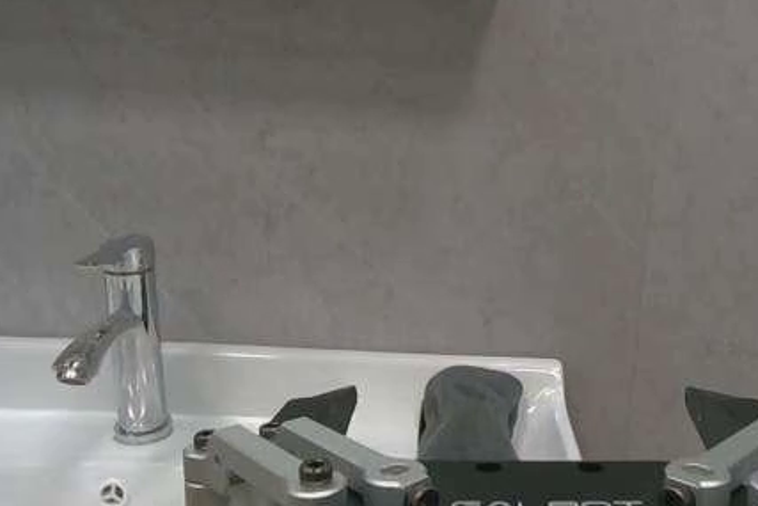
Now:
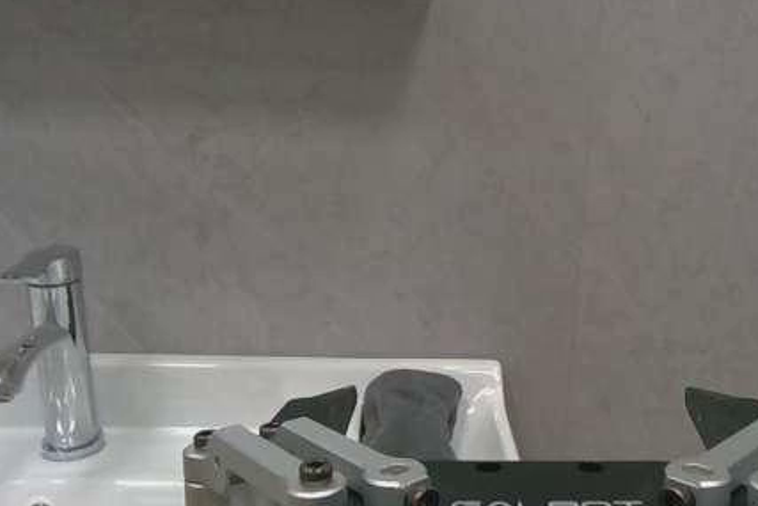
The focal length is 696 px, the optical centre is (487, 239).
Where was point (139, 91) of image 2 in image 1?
[211, 86]
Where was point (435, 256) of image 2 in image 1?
[498, 253]
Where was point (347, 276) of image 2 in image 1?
[409, 271]
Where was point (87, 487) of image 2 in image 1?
[156, 471]
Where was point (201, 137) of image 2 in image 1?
[270, 131]
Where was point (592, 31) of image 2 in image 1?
[661, 25]
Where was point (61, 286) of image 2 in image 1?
[135, 274]
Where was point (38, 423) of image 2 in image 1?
[111, 407]
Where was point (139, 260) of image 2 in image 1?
[208, 251]
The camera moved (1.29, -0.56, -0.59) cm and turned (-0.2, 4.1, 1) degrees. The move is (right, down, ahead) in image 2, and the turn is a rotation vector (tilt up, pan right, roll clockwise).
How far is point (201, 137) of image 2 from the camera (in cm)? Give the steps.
Match in image 1: (270, 131)
Lens distortion: small
Corrected for the turn = (270, 131) rotated by (0.2, -4.1, -1) degrees = (212, 130)
Parallax in x = 212 - 201 = 11 px
Pixels from centre = 212 - 487 = -275 px
Depth = (focal length × move right - pixels from centre × move ahead) / parallax = (696 × 1.29 - (-275) × (-0.59)) / 11 = (897.84 - 162.25) / 11 = 735.59 / 11 = 66.9 cm
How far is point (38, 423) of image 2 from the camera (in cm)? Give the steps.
Match in image 1: (111, 407)
Lens distortion: small
Corrected for the turn = (111, 407) rotated by (0.2, -4.1, -1) degrees = (47, 419)
Parallax in x = 47 - 38 = 9 px, too small to triangulate
Depth by eye ≈ 66.0 cm
